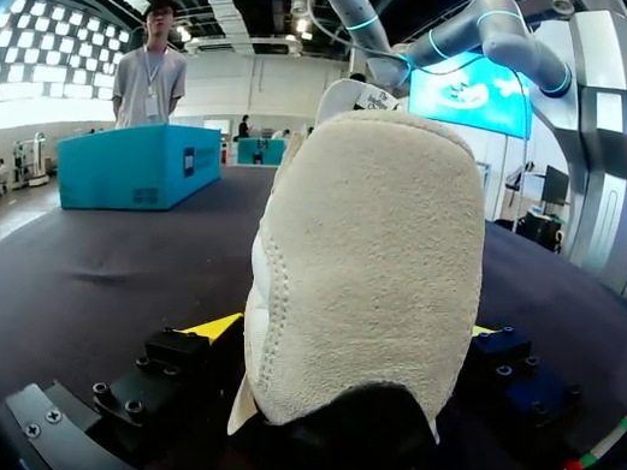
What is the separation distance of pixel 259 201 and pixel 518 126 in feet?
6.315

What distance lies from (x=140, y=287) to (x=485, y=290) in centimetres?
31.4

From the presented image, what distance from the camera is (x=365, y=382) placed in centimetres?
5.0

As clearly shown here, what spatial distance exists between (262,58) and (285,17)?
1.563 m

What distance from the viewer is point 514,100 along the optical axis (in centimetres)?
123.2

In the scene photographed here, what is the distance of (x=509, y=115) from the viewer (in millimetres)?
1307

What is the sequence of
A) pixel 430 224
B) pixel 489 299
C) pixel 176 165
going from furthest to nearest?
pixel 176 165 → pixel 489 299 → pixel 430 224

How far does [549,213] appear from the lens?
1827 millimetres

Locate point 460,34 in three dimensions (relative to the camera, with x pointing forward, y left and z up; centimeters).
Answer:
(38.0, -33.1, 47.2)

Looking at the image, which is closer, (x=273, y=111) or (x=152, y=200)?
(x=152, y=200)

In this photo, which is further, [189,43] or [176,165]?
[189,43]

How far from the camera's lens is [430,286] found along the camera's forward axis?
5.2 cm

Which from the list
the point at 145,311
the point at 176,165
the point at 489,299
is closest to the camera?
the point at 145,311

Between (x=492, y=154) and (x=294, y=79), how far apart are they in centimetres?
534.3

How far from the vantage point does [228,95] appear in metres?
5.649

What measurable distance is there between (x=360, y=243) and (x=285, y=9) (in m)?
6.012

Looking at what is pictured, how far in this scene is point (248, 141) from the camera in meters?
1.452

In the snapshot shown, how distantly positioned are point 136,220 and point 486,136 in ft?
11.942

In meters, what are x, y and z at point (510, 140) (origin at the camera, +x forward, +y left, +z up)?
(2.249, -2.380, 1.146)

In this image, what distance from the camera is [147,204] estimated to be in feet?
1.165

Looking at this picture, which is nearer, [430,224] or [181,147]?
[430,224]

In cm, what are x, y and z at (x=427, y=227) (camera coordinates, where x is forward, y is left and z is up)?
(5.3, -2.5, 0.1)

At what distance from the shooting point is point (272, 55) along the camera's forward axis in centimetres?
548.6
